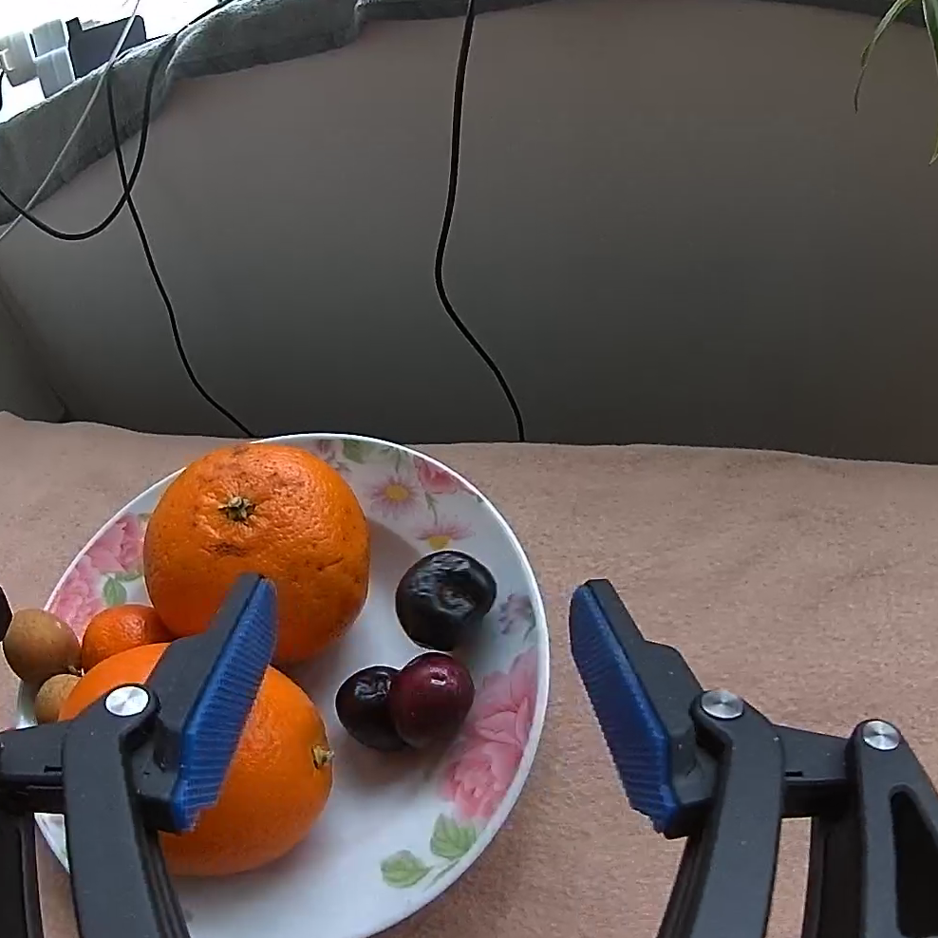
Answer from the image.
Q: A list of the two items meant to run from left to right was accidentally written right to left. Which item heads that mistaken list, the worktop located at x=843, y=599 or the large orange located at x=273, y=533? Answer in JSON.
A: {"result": "the worktop"}
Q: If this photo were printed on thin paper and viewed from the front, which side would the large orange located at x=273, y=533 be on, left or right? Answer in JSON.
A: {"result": "left"}
